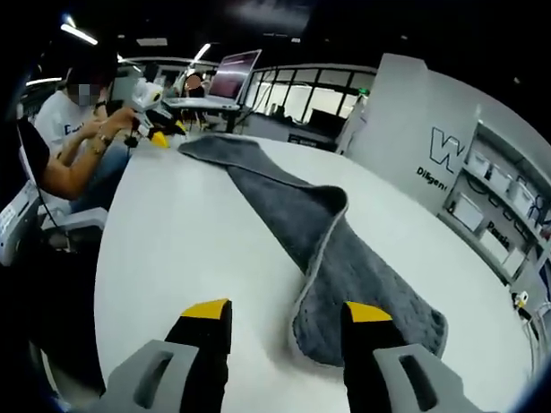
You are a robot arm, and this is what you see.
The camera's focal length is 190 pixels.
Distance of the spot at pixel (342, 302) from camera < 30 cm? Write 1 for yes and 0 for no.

1

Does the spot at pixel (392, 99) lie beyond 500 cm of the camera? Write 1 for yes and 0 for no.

0

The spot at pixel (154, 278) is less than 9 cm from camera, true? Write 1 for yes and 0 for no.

0

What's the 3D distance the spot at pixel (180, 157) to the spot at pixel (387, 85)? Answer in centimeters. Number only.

308.5

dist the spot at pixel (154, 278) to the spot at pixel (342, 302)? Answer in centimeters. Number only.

19.1

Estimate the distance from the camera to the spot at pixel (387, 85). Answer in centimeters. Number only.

208.1

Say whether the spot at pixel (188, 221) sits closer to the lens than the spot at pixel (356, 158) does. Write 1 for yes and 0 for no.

1

